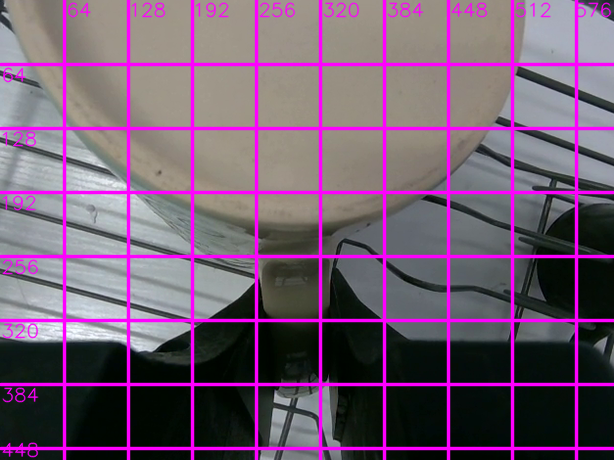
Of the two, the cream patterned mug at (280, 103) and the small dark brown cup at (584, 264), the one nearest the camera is the cream patterned mug.
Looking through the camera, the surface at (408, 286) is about 226 millimetres away.
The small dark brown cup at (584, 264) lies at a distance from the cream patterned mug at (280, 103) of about 192 millimetres.
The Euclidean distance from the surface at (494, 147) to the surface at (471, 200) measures 36 millimetres.
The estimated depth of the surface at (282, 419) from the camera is 85 millimetres.
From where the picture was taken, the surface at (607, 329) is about 190 millimetres away.
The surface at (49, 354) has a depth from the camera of 34 millimetres.
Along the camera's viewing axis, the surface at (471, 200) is 231 millimetres out.
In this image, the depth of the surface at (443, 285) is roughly 228 millimetres.
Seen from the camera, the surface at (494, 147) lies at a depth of 232 millimetres.
